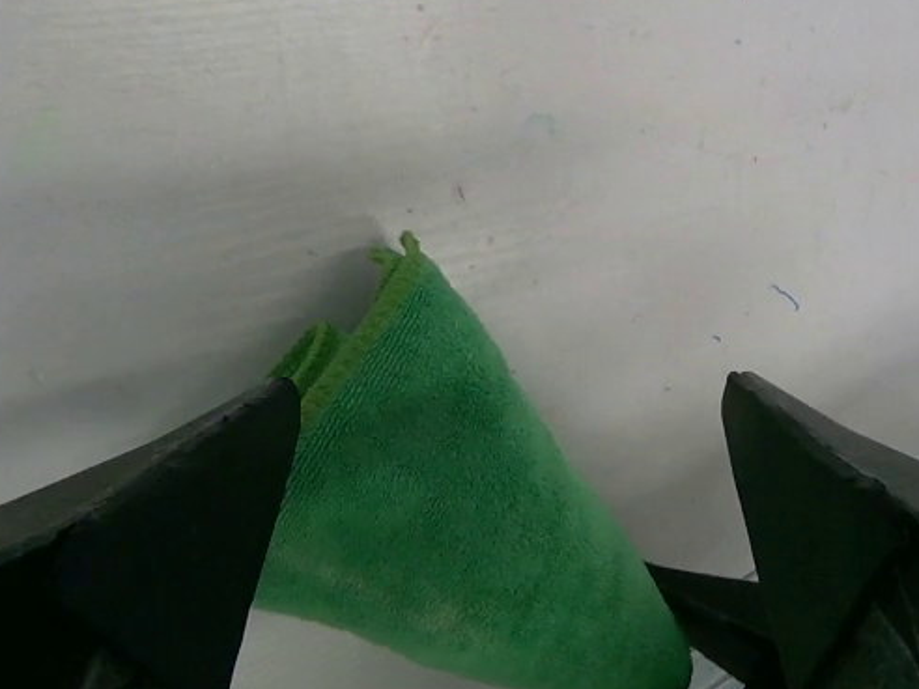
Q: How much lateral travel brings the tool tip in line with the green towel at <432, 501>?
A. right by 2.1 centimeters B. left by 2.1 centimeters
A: B
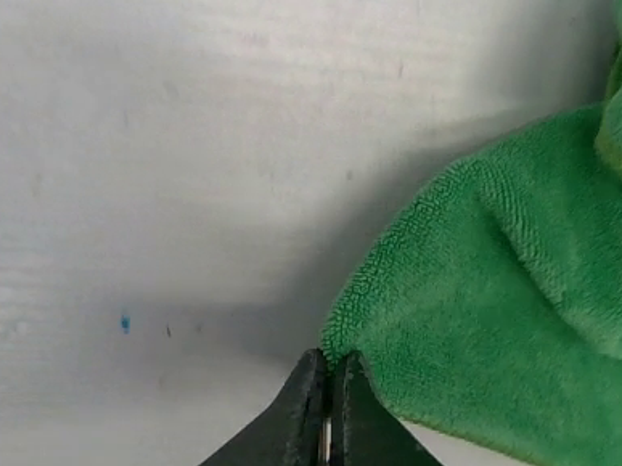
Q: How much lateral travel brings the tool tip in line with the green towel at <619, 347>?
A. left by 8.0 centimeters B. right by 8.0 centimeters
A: B
